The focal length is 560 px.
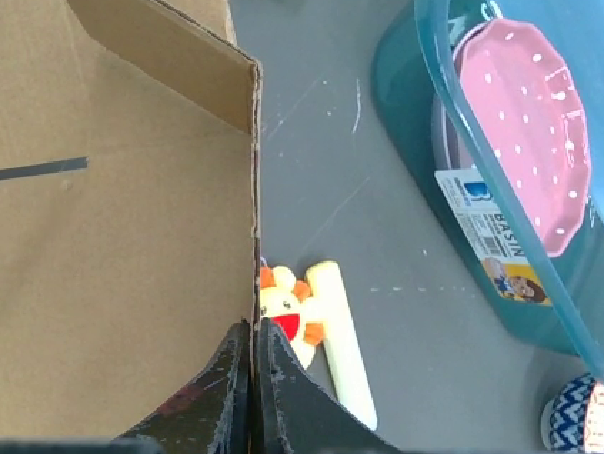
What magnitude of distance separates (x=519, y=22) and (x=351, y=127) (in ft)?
0.603

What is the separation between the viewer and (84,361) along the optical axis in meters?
0.175

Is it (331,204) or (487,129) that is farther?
(487,129)

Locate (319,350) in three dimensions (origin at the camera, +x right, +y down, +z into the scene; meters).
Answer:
(0.011, 0.080, 0.360)

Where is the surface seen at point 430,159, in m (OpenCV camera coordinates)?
(0.092, -0.048, 0.412)

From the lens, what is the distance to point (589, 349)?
1.325 feet

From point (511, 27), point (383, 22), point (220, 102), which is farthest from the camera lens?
point (511, 27)

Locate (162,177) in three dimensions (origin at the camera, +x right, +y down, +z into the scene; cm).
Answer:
(-4.4, -1.5, 17.6)

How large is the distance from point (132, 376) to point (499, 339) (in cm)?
38.3

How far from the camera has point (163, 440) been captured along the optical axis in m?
0.073

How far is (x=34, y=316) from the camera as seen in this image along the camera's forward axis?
0.183 m

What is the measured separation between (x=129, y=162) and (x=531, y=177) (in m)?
0.398

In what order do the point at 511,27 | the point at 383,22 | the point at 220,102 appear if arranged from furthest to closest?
the point at 511,27
the point at 383,22
the point at 220,102

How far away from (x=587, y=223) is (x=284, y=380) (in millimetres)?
558

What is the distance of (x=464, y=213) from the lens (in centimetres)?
40.9

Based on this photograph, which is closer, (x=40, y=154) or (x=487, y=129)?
(x=40, y=154)

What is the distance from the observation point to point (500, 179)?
1.171 feet

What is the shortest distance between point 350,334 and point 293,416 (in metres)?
0.275

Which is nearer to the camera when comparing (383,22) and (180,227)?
(180,227)

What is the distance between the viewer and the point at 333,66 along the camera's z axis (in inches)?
15.46

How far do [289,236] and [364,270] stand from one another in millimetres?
68

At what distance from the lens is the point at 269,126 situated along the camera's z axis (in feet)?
1.161

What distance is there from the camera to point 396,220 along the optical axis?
41.6 centimetres
